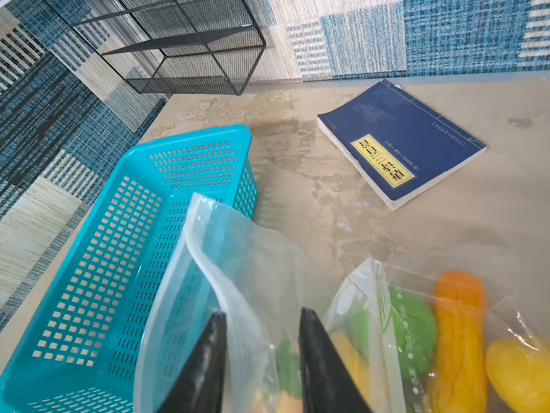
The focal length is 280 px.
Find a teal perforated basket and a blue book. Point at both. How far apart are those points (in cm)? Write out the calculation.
Teal perforated basket: pixel (68, 375), depth ~ 37.0 cm
Blue book: pixel (406, 147), depth ~ 37.2 cm
Gap in the image plane ~ 52.4 cm
Depth gap = 37.2 - 37.0 = 0.2 cm
Distance = sqrt(gap in the image plane**2 + depth gap**2) = sqrt(52.4**2 + 0.2**2) = 52.4 cm
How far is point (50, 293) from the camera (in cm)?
37.6
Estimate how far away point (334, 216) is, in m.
0.376
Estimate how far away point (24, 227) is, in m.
0.614
